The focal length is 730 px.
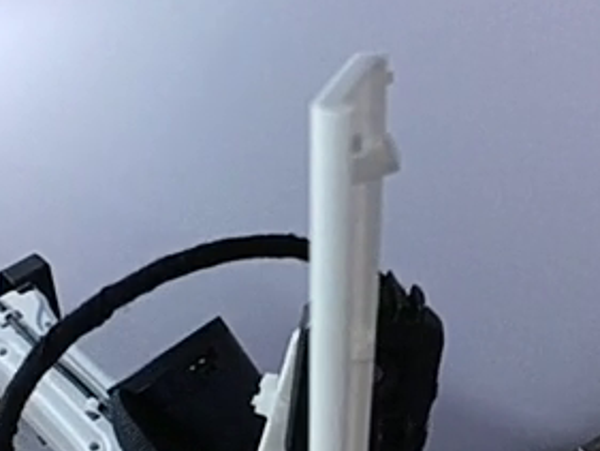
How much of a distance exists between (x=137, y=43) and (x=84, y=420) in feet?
1.450

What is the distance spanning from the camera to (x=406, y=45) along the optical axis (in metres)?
0.714

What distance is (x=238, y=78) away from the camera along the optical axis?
2.335 feet

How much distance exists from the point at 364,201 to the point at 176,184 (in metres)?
0.670

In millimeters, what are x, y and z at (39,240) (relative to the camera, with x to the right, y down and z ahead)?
(-268, 16, 721)

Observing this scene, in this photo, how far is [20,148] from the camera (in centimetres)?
71.3

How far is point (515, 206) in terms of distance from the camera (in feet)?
2.405

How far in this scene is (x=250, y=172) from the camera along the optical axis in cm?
72.1

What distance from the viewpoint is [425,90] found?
719 millimetres

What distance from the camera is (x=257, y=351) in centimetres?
72.5

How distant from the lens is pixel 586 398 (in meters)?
0.747

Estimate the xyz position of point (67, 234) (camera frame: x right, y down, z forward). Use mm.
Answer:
(-237, 9, 722)

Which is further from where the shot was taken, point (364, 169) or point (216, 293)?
point (216, 293)

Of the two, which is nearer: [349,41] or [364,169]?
[364,169]

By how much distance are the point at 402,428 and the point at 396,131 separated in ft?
1.817

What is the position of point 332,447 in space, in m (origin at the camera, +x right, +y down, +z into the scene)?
(0.003, 0.023, 0.075)

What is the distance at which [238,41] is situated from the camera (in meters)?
0.708

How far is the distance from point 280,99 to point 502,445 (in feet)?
1.425

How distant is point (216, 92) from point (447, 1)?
0.252 meters

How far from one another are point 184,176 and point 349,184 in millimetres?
669
